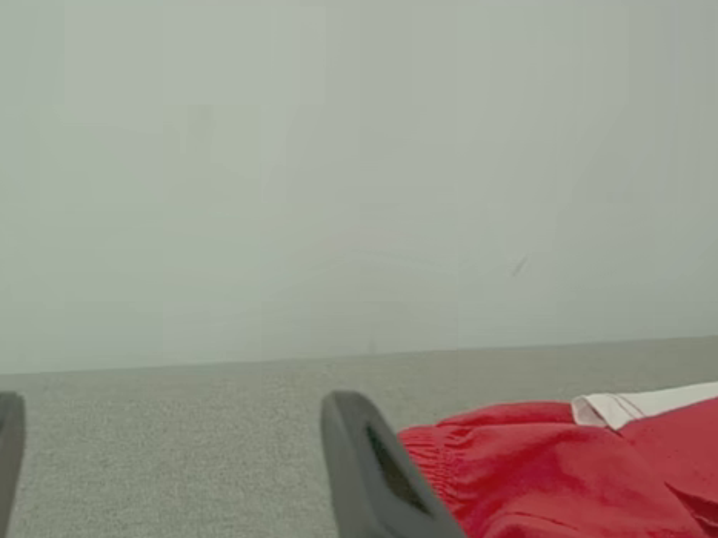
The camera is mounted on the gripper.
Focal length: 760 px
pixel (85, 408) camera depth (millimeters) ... 377
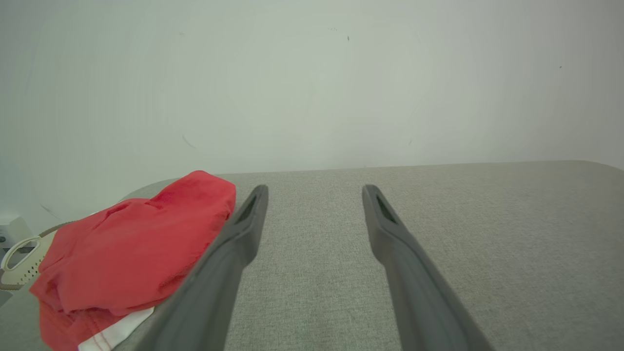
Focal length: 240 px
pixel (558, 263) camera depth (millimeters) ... 226
